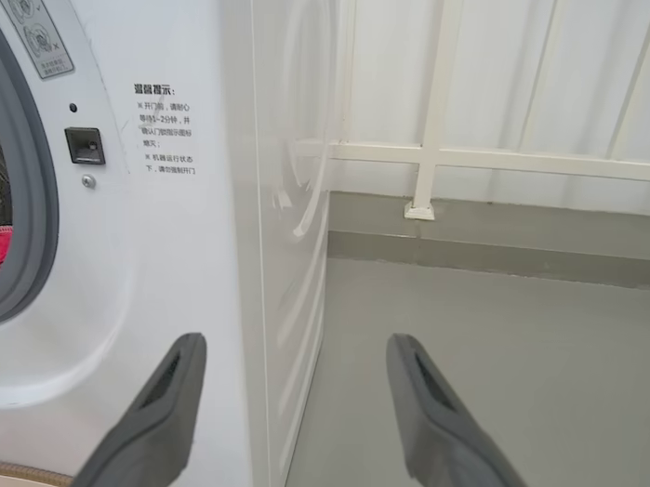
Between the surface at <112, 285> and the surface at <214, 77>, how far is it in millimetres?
Roughly 169 millimeters in a straight line.

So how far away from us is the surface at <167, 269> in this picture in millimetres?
Roughly 282 millimeters from the viewpoint.

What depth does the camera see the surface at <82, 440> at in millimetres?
Close to 375 millimeters.

